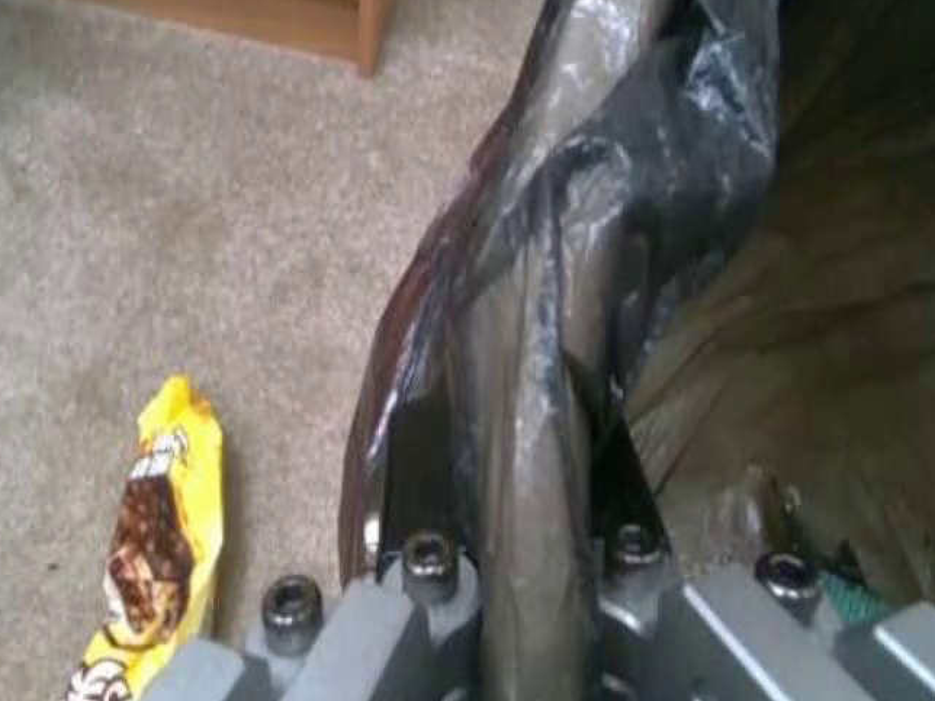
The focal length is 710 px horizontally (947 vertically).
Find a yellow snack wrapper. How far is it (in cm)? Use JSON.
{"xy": [167, 540], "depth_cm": 38.0}
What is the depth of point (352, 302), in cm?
52.3
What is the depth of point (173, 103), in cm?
61.0
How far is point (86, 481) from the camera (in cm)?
43.6
